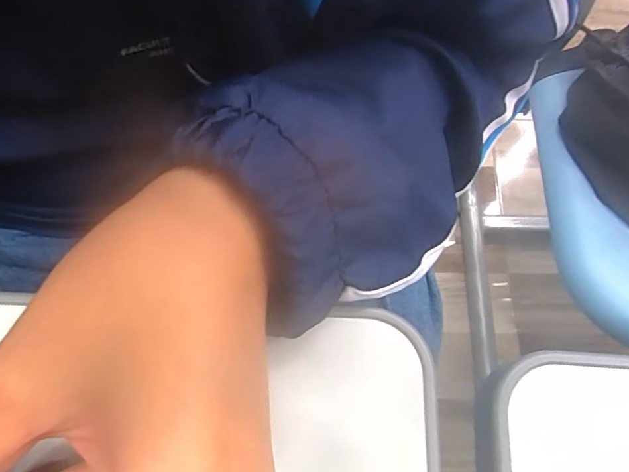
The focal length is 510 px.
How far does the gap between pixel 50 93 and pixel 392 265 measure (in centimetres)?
18.6

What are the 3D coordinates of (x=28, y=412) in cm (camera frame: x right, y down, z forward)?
(-6.4, 4.0, 11.3)

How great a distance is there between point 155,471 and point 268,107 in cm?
10.5

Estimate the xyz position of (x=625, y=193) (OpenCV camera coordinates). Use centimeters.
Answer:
(29.0, -4.0, 47.2)

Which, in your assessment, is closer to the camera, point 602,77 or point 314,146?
point 314,146

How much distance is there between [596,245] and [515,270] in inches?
14.76

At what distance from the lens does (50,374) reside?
112 millimetres

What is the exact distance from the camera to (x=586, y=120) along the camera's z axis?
492 millimetres

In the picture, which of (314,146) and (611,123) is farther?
(611,123)

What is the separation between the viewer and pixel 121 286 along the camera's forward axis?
117 mm

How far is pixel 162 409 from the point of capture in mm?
102

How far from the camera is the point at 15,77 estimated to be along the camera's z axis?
0.763ft

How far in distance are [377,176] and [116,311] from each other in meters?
0.092

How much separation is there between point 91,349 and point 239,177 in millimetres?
58

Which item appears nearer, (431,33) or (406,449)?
(406,449)

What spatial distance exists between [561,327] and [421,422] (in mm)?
673

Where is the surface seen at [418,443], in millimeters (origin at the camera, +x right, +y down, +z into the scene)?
(33, 66, 161)

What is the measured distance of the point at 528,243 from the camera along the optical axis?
829 mm

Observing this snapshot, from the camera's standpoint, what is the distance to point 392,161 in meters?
0.176

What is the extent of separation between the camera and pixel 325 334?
0.565 ft

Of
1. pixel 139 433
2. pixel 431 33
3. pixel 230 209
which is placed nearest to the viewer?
pixel 139 433

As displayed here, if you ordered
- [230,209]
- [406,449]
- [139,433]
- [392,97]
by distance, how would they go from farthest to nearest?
[392,97] → [406,449] → [230,209] → [139,433]

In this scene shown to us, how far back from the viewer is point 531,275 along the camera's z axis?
0.813 m
